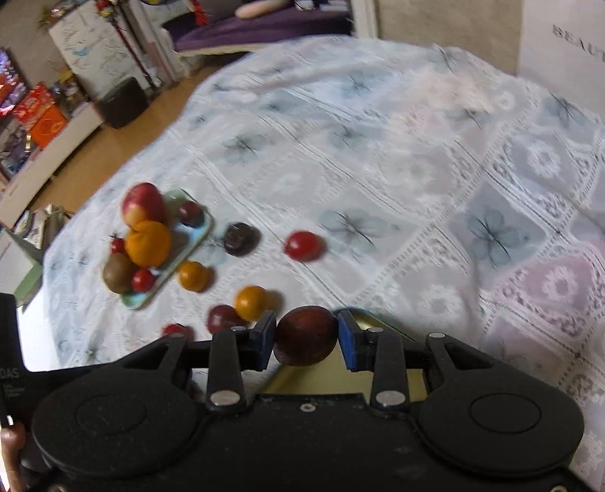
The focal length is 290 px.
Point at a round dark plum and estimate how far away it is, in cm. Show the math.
Position in the image: (304, 335)
Opposite edges: (305, 305), (305, 366)
Apparent size = 366 - 305 = 61 px
True size ≈ 2.9 cm
Distance from the camera = focal length · true size / apparent size = 290 · 2.9 / 61 = 13.8 cm
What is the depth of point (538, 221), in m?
0.254
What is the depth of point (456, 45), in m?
0.408
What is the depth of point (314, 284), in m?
0.299
